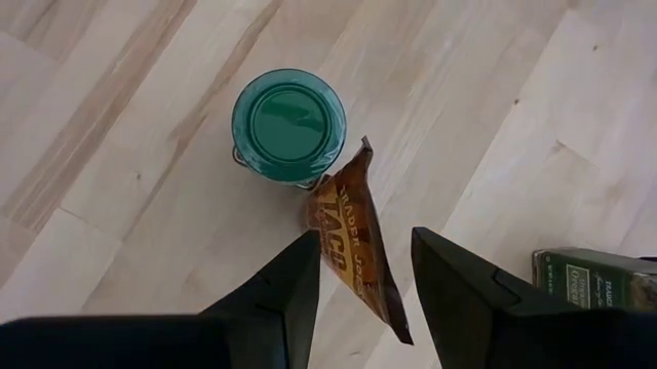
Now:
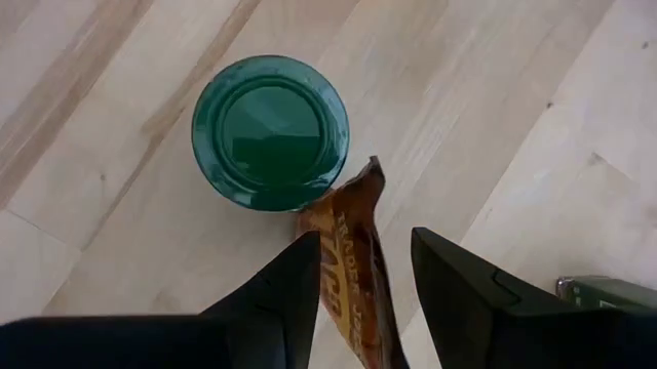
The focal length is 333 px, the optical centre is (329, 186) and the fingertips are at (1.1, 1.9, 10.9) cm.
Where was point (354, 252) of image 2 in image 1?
[354, 213]
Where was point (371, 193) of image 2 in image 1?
[364, 164]
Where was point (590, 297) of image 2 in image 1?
[559, 263]
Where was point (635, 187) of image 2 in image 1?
[596, 169]
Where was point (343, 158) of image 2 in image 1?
[342, 141]
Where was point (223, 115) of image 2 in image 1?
[254, 114]
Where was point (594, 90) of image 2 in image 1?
[555, 88]
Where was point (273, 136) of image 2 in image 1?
[291, 128]
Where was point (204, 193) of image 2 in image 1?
[225, 186]
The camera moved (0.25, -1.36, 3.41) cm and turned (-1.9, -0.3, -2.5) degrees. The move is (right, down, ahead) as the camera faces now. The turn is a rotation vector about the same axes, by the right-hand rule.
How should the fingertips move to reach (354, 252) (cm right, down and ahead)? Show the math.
Match in image 1: (354, 213)
Lens distortion: small
With the camera's turn undone = (354, 213) rotated by (1.9, 0.3, 2.5) degrees = (355, 203)
Parallax in y = 203 - 252 = -49 px
Pixels from centre = 203 - 186 = 17 px
Depth = (focal length * move down - pixels from centre * move ahead) / parallax = (333 * (-1.36) - 17 * 3.41) / (-49) = (-452.88 - 57.97) / (-49) = -510.85 / (-49) = 10.4 cm
Right of the camera = (x - centre x) * depth / focal length = (354 - 329) * 10.4 / 333 = 0.8 cm
Down from the camera = (y - centre y) * depth / focal length = (252 - 186) * 10.4 / 333 = 2.1 cm
Offset = (right, down, depth) - fingertips = (0.8, 2.1, 10.4) - (1.1, 1.9, 10.9) = (-0.3, 0.2, -0.5) cm
Would the fingertips close on that exact spot? yes
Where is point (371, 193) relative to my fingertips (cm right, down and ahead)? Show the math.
Match in image 1: (364, 164)
Lens distortion: small
With the camera's turn undone = (364, 164) rotated by (1.9, 0.3, 2.5) degrees = (367, 154)
Parallax in y = 154 - 193 = -39 px
Pixels from centre = 154 - 186 = -32 px
Depth = (focal length * move down - pixels from centre * move ahead) / parallax = (333 * (-1.36) - (-32) * 3.41) / (-39) = (-452.88 - (-109.12)) / (-39) = -343.76 / (-39) = 8.8 cm
Right of the camera = (x - centre x) * depth / focal length = (371 - 329) * 8.8 / 333 = 1.1 cm
Down from the camera = (y - centre y) * depth / focal length = (193 - 186) * 8.8 / 333 = 0.2 cm
Offset = (right, down, depth) - fingertips = (1.1, 0.2, 8.8) - (1.1, 1.9, 10.9) = (0.0, -1.7, -2.1) cm
Would the fingertips close on that exact spot? no
